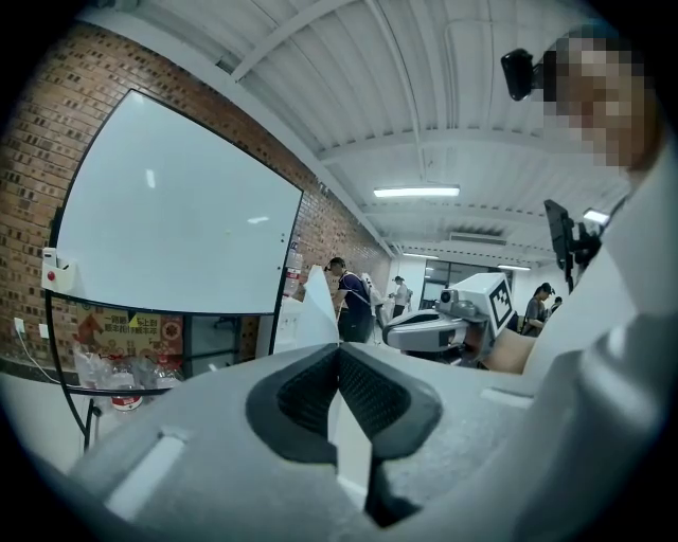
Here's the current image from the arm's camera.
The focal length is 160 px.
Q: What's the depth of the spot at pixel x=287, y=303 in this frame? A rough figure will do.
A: It's about 5 feet away.
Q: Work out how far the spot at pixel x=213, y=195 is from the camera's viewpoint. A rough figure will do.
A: I'd say 2 feet.
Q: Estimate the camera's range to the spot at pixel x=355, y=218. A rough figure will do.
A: Maybe 11 feet.
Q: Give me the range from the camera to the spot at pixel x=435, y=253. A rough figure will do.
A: I'd say 18 feet.
